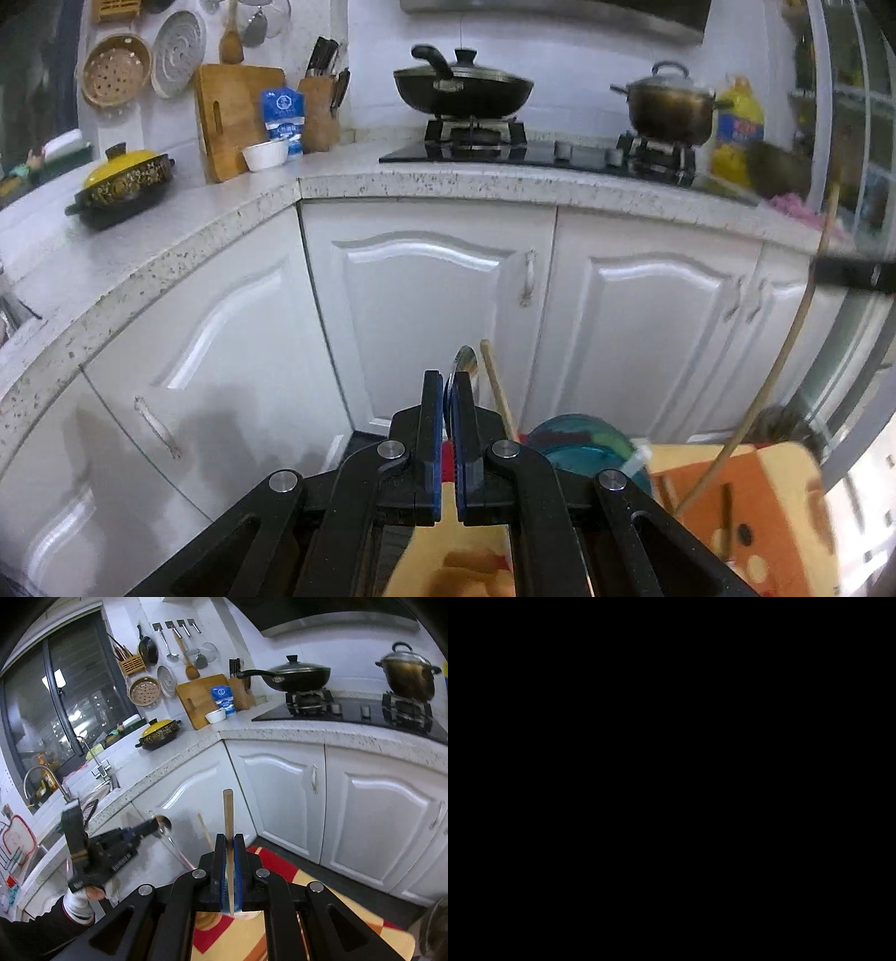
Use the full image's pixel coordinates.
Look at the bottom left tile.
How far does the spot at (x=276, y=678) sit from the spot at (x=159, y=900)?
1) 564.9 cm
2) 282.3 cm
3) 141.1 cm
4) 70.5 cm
4)
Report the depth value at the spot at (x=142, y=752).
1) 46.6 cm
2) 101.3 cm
2)
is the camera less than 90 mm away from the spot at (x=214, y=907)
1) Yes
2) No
1)
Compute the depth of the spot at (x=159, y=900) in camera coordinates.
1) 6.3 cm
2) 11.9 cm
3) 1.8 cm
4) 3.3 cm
1)
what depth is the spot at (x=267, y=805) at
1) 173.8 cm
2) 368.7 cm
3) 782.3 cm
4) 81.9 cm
4)
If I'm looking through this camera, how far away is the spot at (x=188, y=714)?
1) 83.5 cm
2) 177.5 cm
1)
